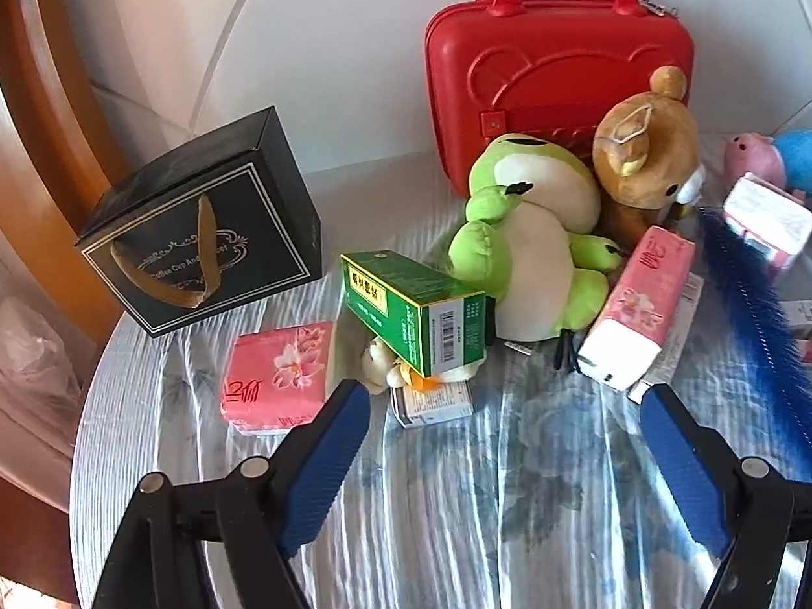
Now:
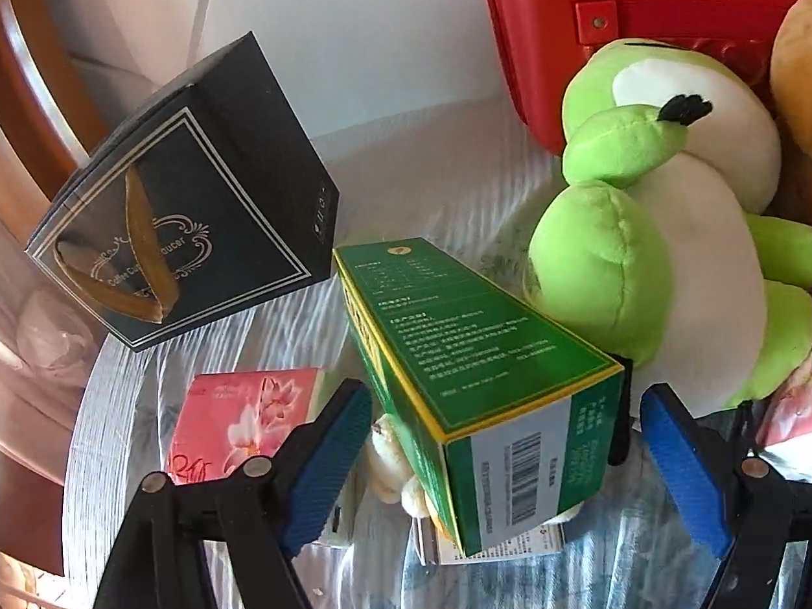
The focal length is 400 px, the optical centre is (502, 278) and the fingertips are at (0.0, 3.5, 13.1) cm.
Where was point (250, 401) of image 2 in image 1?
[289, 342]
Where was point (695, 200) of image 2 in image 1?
[530, 227]
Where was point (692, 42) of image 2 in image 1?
[552, 131]
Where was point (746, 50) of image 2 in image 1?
[589, 132]
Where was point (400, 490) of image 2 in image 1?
[383, 380]
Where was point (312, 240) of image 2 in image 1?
[310, 251]
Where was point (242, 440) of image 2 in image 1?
[286, 363]
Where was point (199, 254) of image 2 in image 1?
[236, 257]
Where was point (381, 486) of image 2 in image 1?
[371, 383]
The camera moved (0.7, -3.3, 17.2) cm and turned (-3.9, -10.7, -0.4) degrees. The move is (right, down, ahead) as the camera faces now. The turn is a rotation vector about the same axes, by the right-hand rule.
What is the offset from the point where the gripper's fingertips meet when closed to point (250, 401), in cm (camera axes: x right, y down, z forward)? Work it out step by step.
In image 1: (289, 342)
Lens distortion: too large to triangulate
Estimated depth ≈ 17.3 cm
Right of the camera ≈ -13.3 cm
Down from the camera ≈ 6.4 cm
Offset = (right, down, depth) - fingertips = (-13.3, 6.4, 17.3) - (0.0, 3.5, 13.1) = (-13.3, 2.9, 4.2) cm
Between the fingers? no
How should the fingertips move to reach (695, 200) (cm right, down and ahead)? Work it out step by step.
In image 1: (530, 227)
Lens distortion: too large to triangulate
Estimated depth ≈ 14.2 cm
Right of the camera ≈ 7.6 cm
Down from the camera ≈ -3.1 cm
Offset = (right, down, depth) - fingertips = (7.6, -3.1, 14.2) - (0.0, 3.5, 13.1) = (7.6, -6.6, 1.1) cm
Between the fingers? no
